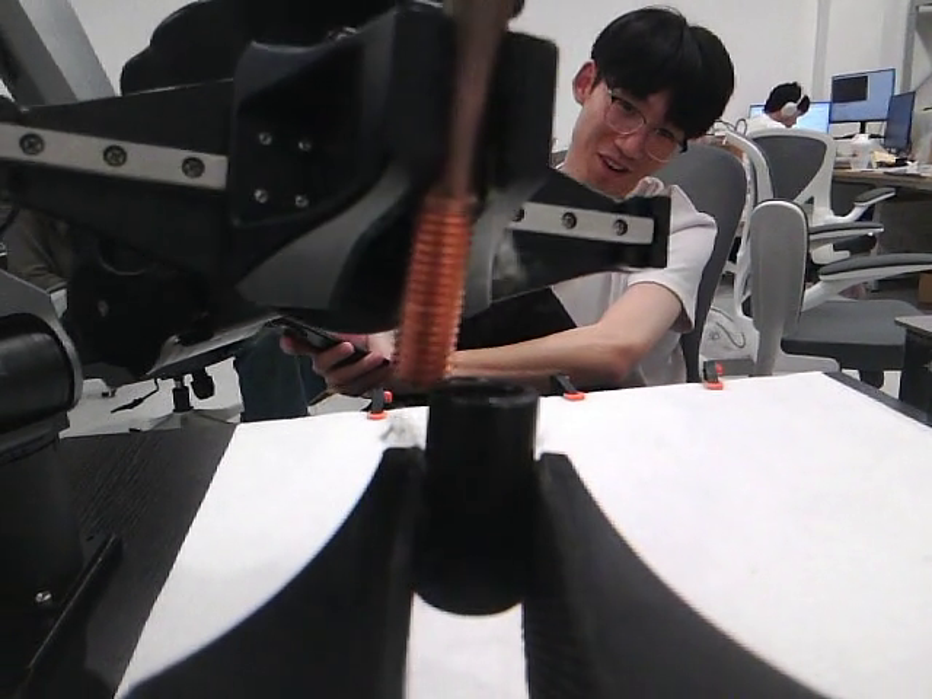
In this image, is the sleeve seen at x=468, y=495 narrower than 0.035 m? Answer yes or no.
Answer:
yes
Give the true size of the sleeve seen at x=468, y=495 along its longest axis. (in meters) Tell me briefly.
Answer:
Physically, the sleeve seen at x=468, y=495 is about 0.03 m in length.
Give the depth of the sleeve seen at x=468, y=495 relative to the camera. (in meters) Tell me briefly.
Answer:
The sleeve seen at x=468, y=495 lies at roughly 0.10 m from the camera.
